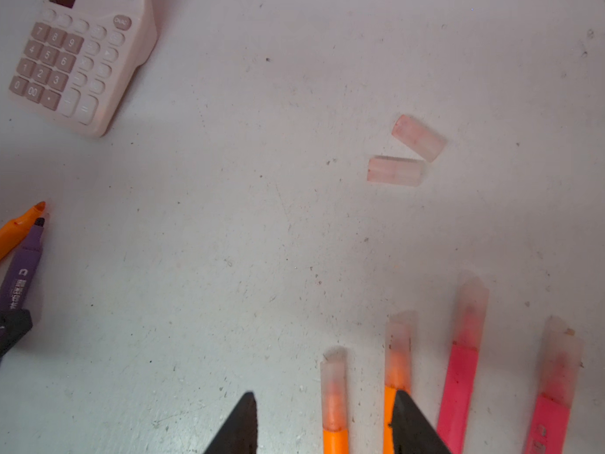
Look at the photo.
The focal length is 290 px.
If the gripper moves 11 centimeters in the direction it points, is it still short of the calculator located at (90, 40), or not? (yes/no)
yes
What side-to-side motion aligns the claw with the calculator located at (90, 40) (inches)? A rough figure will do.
left 8 inches
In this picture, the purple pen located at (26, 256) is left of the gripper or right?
left
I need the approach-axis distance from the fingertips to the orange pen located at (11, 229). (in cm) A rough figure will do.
around 16 centimeters
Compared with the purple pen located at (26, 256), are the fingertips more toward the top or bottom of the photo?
bottom
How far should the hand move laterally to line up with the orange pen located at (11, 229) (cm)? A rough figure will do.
left 25 centimeters
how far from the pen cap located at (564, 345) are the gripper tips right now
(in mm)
around 159 millimeters
